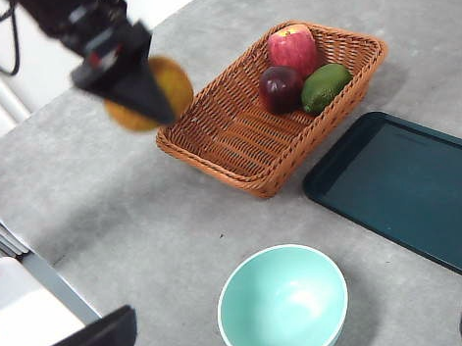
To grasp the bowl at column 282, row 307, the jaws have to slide left.
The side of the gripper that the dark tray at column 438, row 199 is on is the right.
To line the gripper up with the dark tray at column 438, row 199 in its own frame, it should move 155 mm right and 92 mm down.
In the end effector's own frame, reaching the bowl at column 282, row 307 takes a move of 17 mm left, 178 mm down and 275 mm forward.
